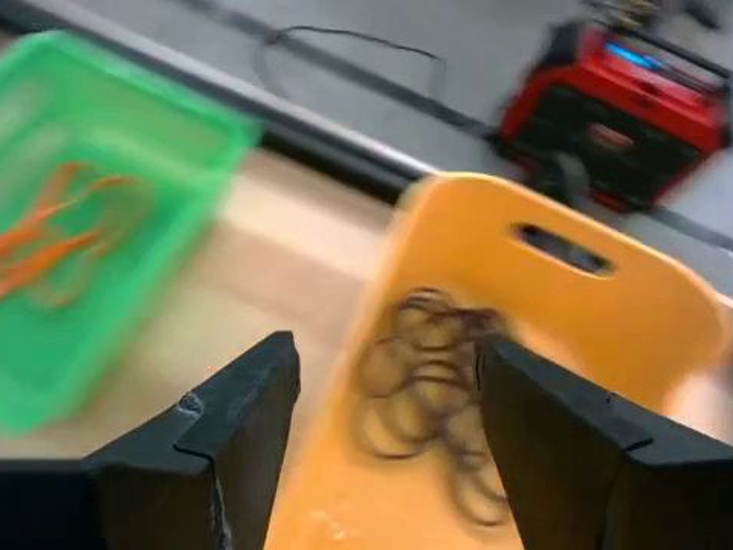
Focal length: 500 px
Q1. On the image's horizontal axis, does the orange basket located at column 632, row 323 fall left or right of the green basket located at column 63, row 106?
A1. right

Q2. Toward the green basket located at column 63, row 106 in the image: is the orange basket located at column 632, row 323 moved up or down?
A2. up

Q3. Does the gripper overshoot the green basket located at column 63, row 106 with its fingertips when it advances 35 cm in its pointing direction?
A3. yes

